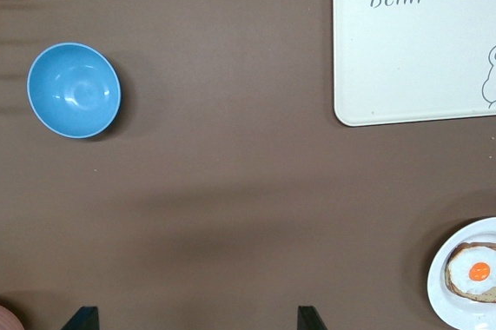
Suppose a toy car drives from the plate located at (x=470, y=316) straight to the photo's right side. Does it have to cross the middle of the photo? no
To move the blue bowl located at (x=74, y=91) toward the middle of the image, do I slide it right or left? right
Suppose the picture is rotated 270 degrees clockwise. Is the blue bowl located at (x=74, y=91) then in the bottom or top half? bottom
